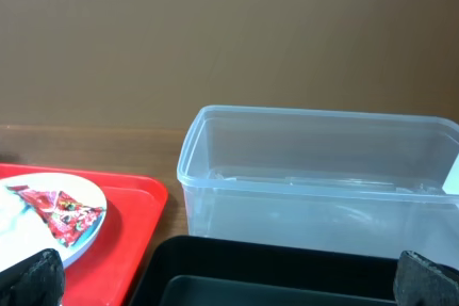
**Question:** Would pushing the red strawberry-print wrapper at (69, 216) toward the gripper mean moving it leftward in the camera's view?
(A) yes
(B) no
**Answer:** B

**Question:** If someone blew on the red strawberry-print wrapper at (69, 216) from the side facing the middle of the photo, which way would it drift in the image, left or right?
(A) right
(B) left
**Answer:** B

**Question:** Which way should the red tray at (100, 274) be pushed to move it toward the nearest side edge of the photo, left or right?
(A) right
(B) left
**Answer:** B

